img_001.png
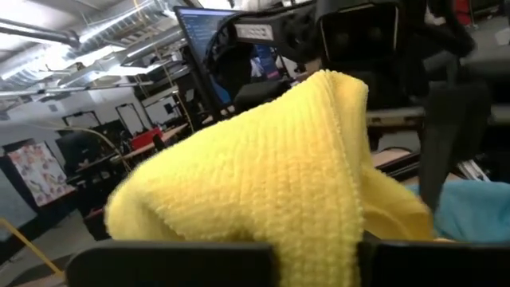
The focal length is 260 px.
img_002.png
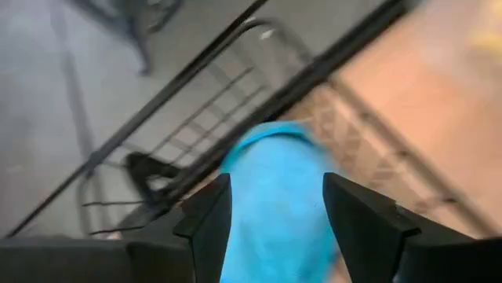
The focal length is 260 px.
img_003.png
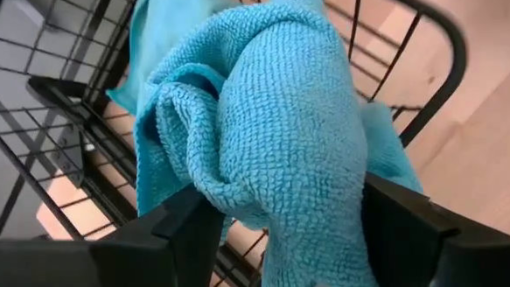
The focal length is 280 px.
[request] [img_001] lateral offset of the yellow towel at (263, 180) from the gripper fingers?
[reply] That's 0.008 meters left.
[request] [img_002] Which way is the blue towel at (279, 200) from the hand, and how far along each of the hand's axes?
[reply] Estimate: 0.013 meters right, 0.070 meters down and 0.101 meters forward.
